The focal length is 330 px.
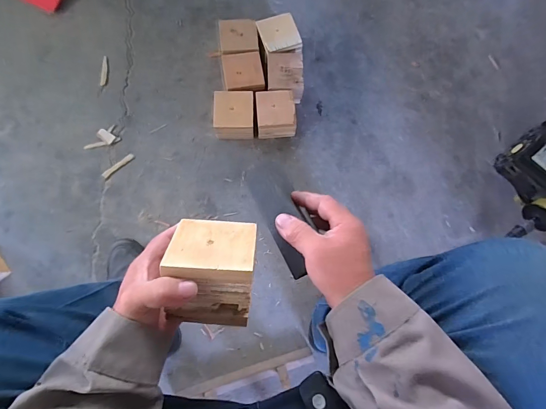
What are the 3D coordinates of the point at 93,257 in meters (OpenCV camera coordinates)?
(-0.424, 0.126, 0.775)

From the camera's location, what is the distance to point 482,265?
35.2 centimetres

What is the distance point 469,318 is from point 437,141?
623 millimetres

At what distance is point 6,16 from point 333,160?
1013 mm

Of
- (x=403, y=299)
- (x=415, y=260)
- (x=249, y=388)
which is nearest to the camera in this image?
(x=403, y=299)

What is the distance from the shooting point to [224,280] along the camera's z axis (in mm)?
327

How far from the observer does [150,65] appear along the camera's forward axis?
880 millimetres

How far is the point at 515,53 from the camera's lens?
90.0 centimetres

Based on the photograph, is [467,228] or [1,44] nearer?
[467,228]

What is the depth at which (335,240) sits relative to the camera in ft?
1.089

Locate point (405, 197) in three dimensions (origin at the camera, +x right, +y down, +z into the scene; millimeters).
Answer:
(330, -18, 822)

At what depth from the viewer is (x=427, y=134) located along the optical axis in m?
0.850

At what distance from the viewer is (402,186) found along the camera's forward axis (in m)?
0.827

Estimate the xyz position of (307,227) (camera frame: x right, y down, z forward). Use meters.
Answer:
(0.037, 0.025, 0.353)

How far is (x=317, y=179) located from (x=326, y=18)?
1.536 feet

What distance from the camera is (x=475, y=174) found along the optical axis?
0.842 metres

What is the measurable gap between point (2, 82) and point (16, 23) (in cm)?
18.4

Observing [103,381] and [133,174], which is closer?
[103,381]

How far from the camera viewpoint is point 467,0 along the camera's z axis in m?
0.926

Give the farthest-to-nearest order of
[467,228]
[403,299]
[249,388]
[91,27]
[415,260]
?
[91,27], [467,228], [249,388], [415,260], [403,299]

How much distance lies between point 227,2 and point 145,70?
0.300 meters

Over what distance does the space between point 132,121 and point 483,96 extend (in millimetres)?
925

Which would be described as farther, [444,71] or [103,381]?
[444,71]
